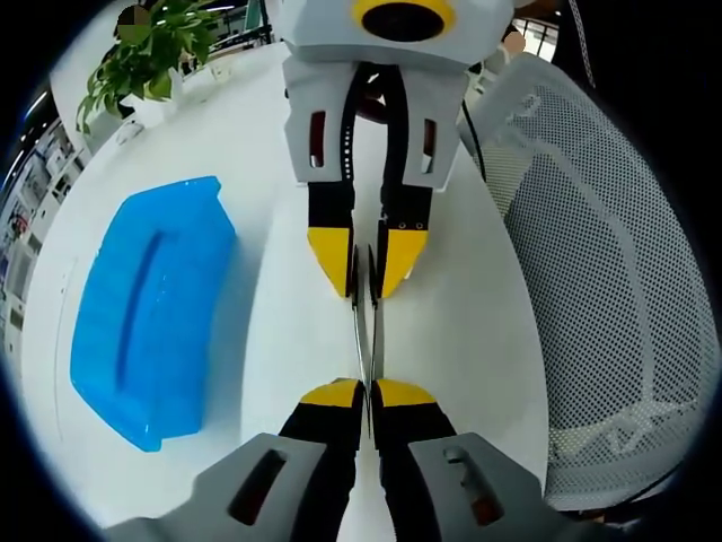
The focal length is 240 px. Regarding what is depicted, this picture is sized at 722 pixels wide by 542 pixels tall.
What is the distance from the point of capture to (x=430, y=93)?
3.31 inches

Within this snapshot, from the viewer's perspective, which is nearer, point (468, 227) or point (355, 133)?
point (468, 227)

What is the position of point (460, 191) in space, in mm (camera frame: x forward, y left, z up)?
(201, -88, 74)

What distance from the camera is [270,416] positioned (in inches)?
4.34

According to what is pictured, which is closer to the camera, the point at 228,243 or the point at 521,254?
the point at 228,243

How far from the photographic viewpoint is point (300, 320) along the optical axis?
0.140 metres

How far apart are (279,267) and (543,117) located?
0.303 meters

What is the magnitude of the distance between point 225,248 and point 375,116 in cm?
13.4

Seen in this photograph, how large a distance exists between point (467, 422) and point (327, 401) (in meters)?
0.089

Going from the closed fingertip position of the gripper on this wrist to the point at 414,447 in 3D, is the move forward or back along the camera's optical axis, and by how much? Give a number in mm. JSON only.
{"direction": "back", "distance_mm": 64}

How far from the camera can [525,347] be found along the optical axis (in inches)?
5.27

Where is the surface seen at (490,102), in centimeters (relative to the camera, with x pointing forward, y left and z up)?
(20.8, -15.2, 20.8)

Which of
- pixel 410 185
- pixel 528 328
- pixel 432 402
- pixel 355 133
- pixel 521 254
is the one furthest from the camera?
pixel 355 133

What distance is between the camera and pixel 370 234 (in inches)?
6.78

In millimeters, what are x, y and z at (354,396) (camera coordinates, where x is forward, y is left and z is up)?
(92, 5, -54)

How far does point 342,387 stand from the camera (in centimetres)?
10.0

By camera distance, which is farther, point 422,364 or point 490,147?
point 490,147

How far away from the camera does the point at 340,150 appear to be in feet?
0.332

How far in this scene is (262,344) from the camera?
0.130 meters

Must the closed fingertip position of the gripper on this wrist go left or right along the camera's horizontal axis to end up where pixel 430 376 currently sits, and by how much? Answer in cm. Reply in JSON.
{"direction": "right", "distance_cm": 3.4}

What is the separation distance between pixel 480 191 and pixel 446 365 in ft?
0.542

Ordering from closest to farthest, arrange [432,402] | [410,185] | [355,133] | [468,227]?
[432,402]
[410,185]
[468,227]
[355,133]

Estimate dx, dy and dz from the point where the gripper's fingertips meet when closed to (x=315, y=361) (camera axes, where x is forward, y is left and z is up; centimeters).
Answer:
(1.3, 3.3, 0.6)

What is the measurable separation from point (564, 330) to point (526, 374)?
72 millimetres

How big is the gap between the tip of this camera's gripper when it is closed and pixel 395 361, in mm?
21

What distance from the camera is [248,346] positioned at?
0.129m

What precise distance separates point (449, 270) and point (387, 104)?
0.114 metres
